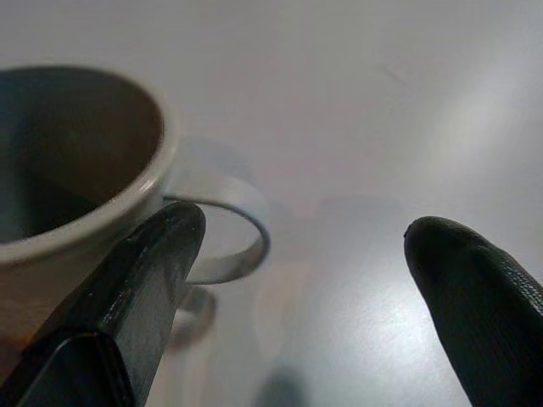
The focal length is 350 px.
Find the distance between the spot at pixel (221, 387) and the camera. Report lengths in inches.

5.1 inches

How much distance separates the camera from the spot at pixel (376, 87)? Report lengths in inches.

10.6 inches

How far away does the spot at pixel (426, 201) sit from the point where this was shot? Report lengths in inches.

7.7 inches

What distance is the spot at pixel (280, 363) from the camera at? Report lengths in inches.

5.3 inches

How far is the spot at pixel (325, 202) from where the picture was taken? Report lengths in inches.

7.5 inches

